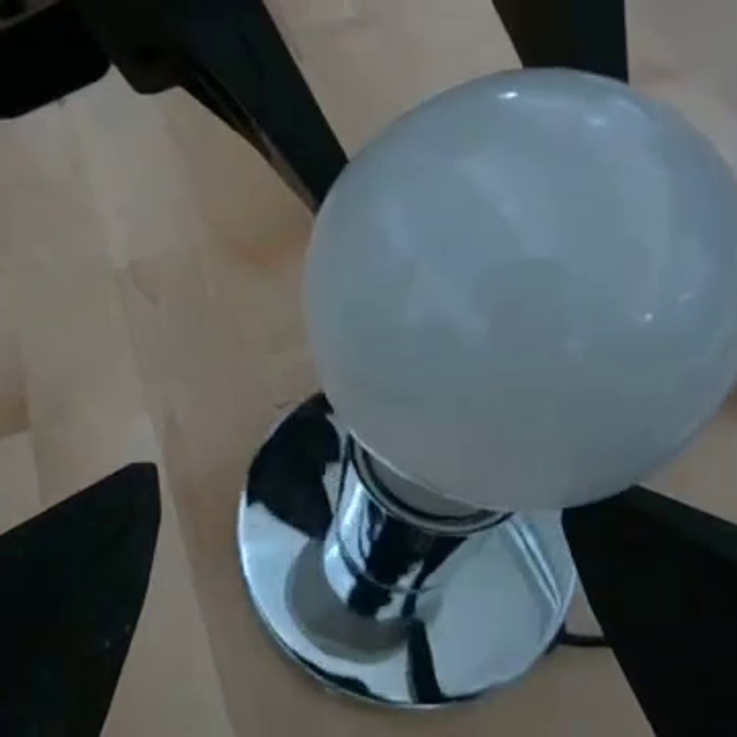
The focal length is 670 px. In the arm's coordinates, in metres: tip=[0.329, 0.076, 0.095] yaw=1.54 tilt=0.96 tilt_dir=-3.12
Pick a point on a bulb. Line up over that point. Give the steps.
Bulb: pixel (535, 263)
Going straight down, the gripper lands at: (360, 484)
Gap right in the image ~ 0.020 m
Gap up in the image ~ 0.006 m
Image right, in the arm's axes = (cos(yaw), sin(yaw)) = (cos(1.54), sin(1.54)) = (0.031, 1.000)
Image up, in the arm's axes = (-sin(yaw), cos(yaw)) = (-1.000, 0.031)
Move = gap right * image right + gap up * image up = 0.020 * (0.031, 1.000) + 0.006 * (-1.000, 0.031) = (-0.005, 0.020) m
Target = tip + move = (0.329, 0.076) + (-0.005, 0.020) = (0.324, 0.096) m
Distance to move = sqrt((-0.005)**2 + 0.020**2) = 0.021 m
Lined up to begin with (within 0.02 m)? 0.021 >= 0.02, so no
